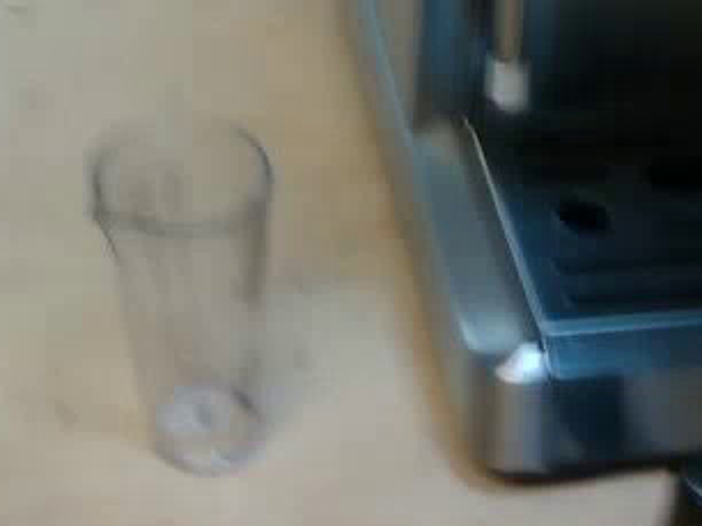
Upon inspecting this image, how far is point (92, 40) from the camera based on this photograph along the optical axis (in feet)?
2.124

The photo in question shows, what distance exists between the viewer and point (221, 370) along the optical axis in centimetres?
44.6

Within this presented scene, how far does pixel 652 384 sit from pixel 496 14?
0.135 meters

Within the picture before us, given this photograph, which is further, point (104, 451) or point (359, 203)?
point (359, 203)

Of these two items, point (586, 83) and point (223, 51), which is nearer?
point (586, 83)

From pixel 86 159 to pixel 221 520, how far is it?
7.74 inches

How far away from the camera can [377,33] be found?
57.1 cm

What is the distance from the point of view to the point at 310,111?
616mm

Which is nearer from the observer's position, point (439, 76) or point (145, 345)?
point (145, 345)

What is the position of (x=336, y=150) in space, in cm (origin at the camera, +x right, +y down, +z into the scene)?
(-0.6, -4.7, 59.6)

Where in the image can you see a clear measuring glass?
(177, 299)

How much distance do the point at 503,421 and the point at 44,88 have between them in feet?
0.933

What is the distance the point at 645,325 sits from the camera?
1.468ft

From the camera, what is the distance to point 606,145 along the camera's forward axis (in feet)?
1.690

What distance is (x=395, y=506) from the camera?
459mm

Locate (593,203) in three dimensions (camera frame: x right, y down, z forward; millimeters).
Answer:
(84, -20, 491)

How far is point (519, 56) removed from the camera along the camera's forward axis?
47.8cm

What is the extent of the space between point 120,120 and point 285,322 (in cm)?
14.0
